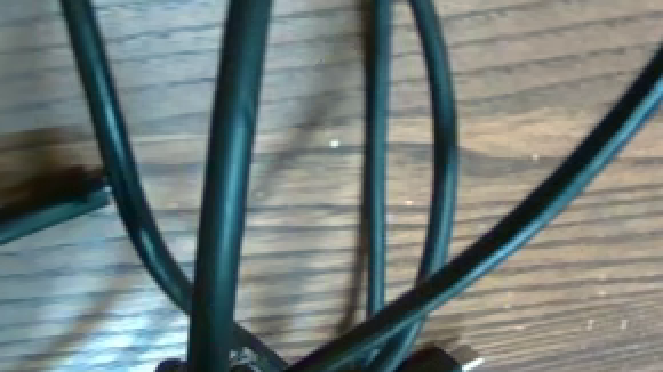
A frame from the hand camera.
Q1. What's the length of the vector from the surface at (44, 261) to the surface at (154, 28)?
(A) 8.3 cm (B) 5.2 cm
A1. B

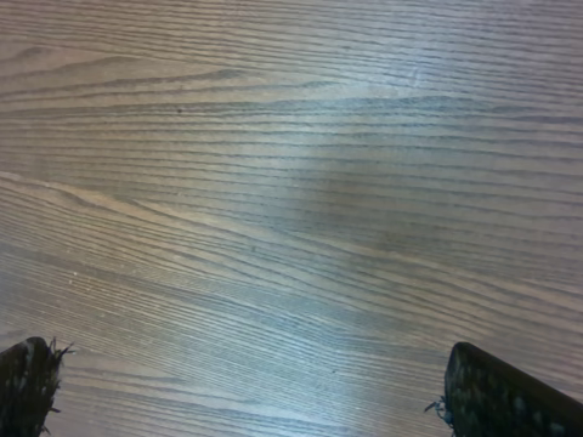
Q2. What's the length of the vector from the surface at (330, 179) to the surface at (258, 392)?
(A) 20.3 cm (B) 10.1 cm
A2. A

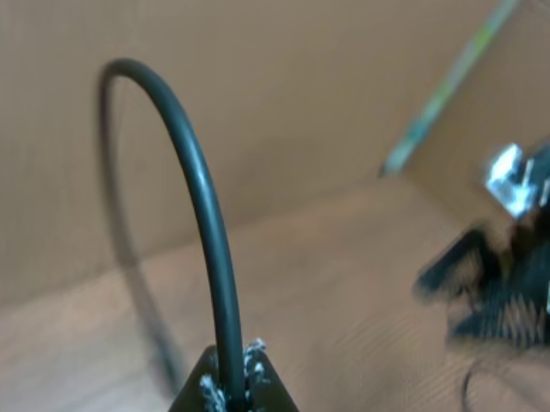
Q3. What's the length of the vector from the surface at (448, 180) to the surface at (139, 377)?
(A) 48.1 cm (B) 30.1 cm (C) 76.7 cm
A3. C

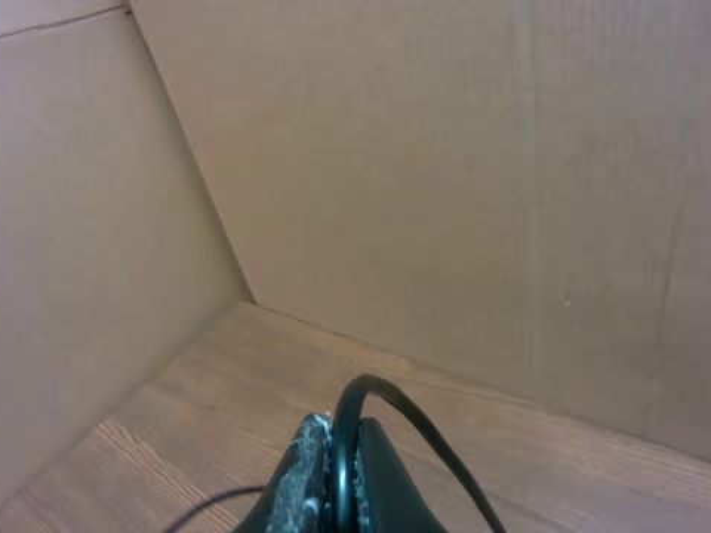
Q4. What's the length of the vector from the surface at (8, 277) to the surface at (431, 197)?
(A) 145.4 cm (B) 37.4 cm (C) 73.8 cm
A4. C

